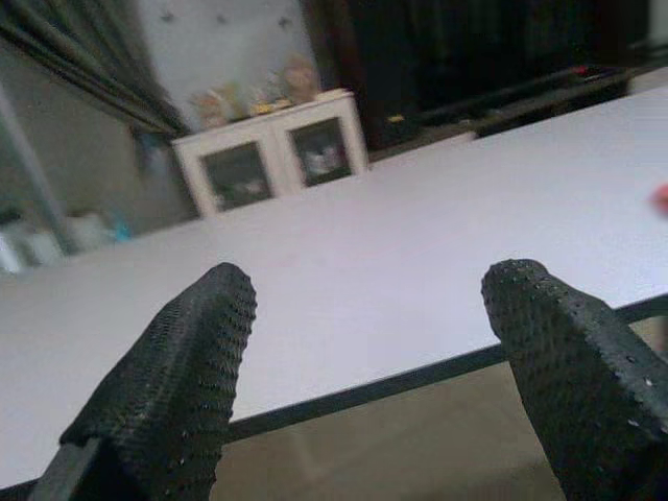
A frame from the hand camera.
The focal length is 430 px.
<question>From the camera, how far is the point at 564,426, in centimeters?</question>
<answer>Around 7.2 centimeters.</answer>
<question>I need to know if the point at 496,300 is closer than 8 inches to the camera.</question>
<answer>Yes.</answer>
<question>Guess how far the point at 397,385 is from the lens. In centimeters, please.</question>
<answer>Around 30.5 centimeters.</answer>
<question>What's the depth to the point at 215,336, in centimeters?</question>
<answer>Around 7.9 centimeters.</answer>
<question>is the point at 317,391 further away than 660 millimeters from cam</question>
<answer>No.</answer>
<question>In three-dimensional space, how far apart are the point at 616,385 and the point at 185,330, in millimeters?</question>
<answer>Around 66 millimeters.</answer>
